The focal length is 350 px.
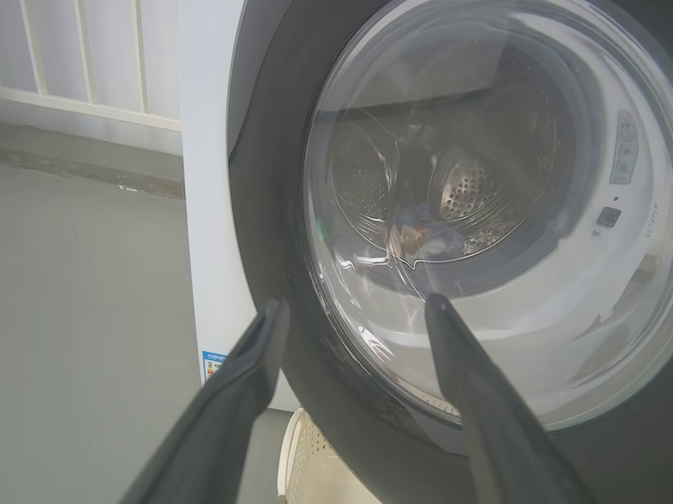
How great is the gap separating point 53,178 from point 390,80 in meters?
1.324

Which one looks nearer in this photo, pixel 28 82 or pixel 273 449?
pixel 273 449

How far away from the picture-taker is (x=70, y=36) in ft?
3.169

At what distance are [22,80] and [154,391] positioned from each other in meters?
1.084

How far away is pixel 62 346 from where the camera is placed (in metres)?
0.669

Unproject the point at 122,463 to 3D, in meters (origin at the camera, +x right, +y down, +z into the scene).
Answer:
(-0.307, 0.303, 0.510)

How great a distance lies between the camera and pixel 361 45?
311 mm

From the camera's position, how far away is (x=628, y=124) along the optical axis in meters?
0.318

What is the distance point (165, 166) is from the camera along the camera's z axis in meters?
1.163

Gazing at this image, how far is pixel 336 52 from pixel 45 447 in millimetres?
661

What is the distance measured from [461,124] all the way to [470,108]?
1.9cm

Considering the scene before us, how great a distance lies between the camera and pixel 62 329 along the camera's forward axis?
0.703 m

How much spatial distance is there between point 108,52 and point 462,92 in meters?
1.085

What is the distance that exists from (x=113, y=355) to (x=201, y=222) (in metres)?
0.418

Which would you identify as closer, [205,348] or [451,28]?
[451,28]

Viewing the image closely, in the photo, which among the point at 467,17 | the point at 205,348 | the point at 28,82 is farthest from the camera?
the point at 28,82

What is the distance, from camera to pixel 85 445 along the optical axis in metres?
0.525

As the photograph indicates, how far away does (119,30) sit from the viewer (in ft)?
3.106

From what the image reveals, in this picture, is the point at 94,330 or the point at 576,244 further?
the point at 94,330

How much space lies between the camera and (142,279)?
0.860m

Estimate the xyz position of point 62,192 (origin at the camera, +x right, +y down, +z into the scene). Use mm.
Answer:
(-873, -189, 1131)

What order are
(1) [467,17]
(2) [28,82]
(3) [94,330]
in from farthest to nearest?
(2) [28,82], (3) [94,330], (1) [467,17]

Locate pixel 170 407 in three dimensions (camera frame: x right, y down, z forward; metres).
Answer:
(-0.272, 0.256, 0.588)
